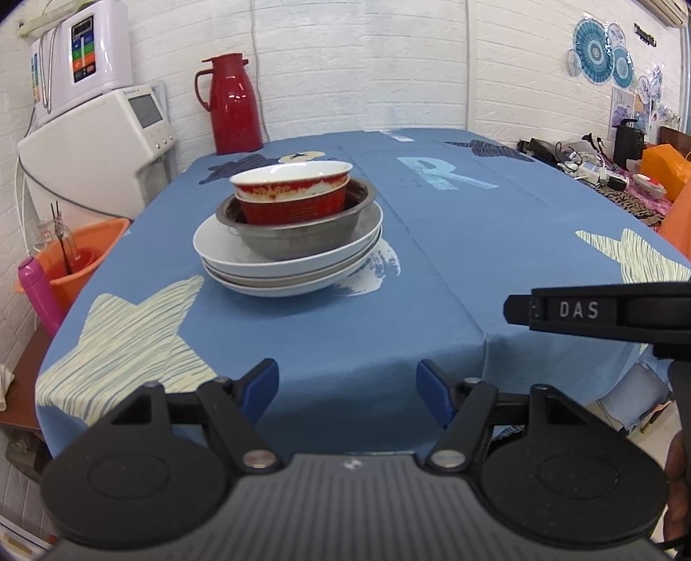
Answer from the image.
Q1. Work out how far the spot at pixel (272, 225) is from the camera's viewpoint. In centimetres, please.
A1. Around 26.0 centimetres.

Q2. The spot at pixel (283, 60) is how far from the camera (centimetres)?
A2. Maybe 75.6 centimetres.

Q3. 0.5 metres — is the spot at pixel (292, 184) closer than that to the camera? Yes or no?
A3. Yes

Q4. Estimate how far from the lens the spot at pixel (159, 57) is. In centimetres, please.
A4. The spot at pixel (159, 57) sits about 63.7 centimetres away.

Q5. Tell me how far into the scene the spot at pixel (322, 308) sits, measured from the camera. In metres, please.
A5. About 0.264 metres from the camera.

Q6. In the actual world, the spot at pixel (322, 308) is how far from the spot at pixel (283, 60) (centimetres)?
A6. 85.9 centimetres or so.

